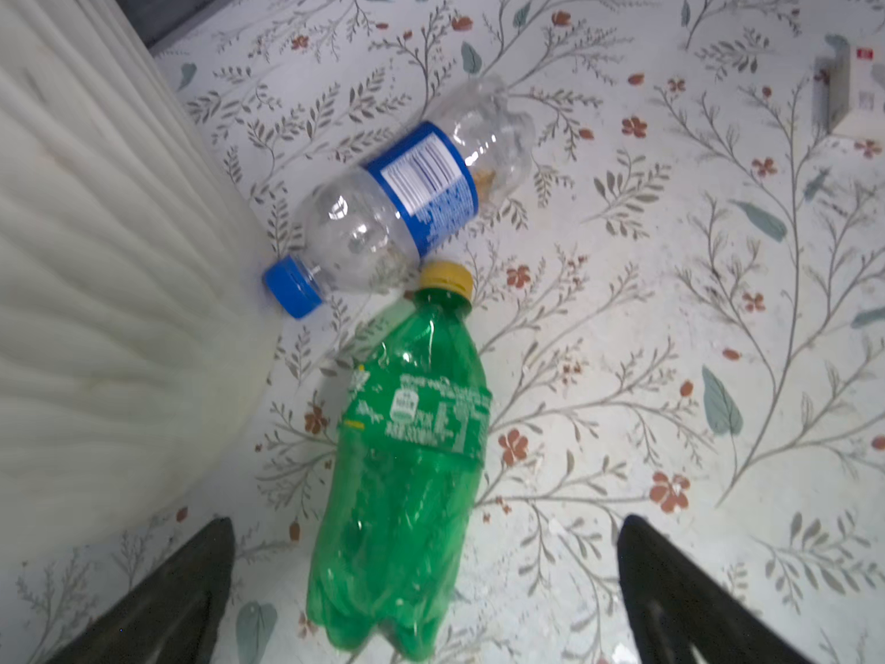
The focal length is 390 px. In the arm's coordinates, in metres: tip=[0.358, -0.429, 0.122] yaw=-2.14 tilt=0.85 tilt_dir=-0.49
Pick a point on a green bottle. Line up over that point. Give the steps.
Green bottle: pixel (409, 451)
Where the gripper would land: (434, 521)
Offset right in the image ~ -0.010 m
Offset up in the image ~ 0.023 m
Image right, in the arm's axes = (cos(yaw), sin(yaw)) = (cos(-2.14), sin(-2.14)) = (-0.539, -0.842)
Image up, in the arm's axes = (-sin(yaw), cos(yaw)) = (0.842, -0.539)
Move = offset right * image right + offset up * image up = -0.010 * (-0.539, -0.842) + 0.023 * (0.842, -0.539) = (0.025, -0.004) m
New position = tip + move = (0.358, -0.429) + (0.025, -0.004) = (0.383, -0.433) m
Distance to move = sqrt(0.025**2 + (-0.004)**2) = 0.025 m
Already lined up (within 0.02 m)? 0.025 >= 0.02, so no
